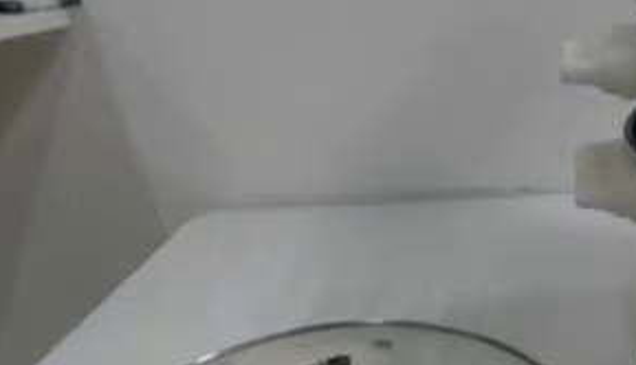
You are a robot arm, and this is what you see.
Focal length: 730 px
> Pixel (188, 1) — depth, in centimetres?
71.2 centimetres.
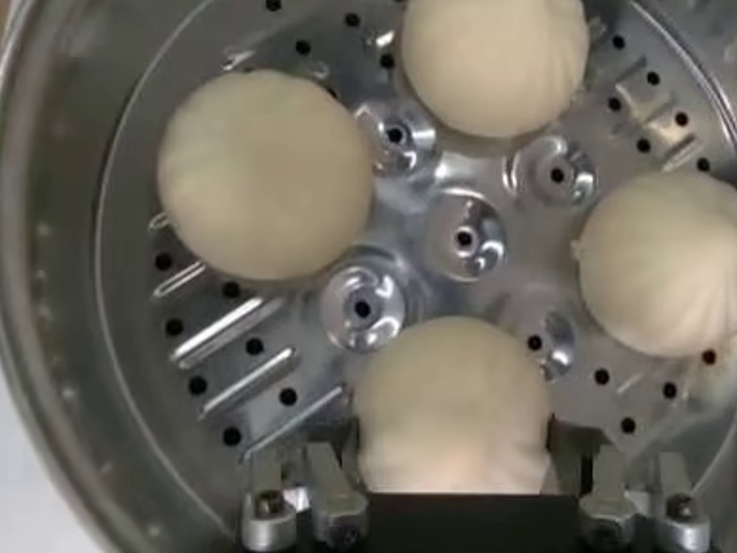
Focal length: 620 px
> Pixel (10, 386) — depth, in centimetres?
16.2 centimetres.
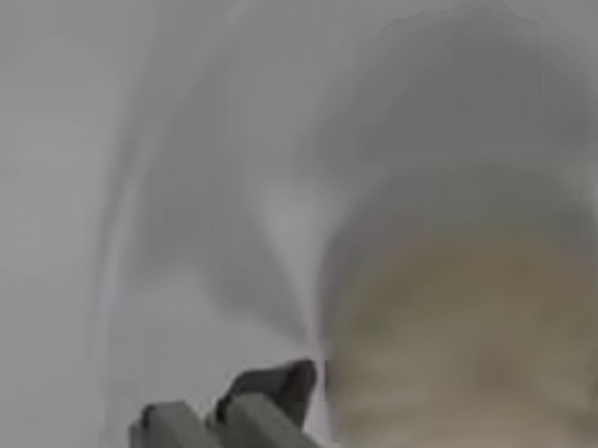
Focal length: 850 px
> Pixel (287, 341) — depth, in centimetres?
24.7 centimetres.
